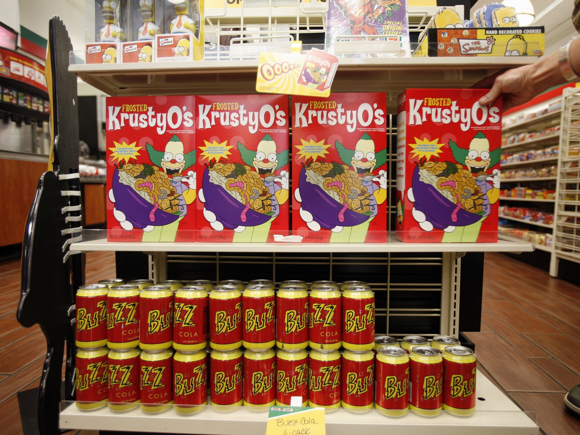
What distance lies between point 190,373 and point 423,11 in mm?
1538

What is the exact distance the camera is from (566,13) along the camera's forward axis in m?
5.37

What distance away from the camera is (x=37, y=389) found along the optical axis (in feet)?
4.89

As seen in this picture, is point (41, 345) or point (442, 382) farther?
point (41, 345)

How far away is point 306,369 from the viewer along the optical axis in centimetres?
103

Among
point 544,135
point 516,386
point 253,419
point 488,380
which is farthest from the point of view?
point 544,135

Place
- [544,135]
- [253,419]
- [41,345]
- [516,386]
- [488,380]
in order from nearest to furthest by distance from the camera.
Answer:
[253,419] < [488,380] < [516,386] < [41,345] < [544,135]

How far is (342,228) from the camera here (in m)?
1.04

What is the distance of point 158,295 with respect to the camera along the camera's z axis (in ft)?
3.37

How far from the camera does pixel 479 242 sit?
1.03 meters

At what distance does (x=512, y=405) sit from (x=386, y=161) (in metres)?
0.87

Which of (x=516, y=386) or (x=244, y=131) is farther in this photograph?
(x=516, y=386)

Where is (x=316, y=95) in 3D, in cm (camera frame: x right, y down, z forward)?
(7, -33, 93)

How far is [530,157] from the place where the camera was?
176 inches

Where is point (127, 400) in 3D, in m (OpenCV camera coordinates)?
(-0.48, 0.54, 1.03)

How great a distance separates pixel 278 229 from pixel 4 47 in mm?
5233

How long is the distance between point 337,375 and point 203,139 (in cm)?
82

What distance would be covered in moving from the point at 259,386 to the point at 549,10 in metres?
7.13

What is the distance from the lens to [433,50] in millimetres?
1006

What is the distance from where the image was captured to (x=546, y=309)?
102 inches

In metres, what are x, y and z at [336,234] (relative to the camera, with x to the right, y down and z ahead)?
(0.14, 0.05, 1.04)

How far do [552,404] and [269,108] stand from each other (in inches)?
65.3

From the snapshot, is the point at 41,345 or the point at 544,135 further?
the point at 544,135
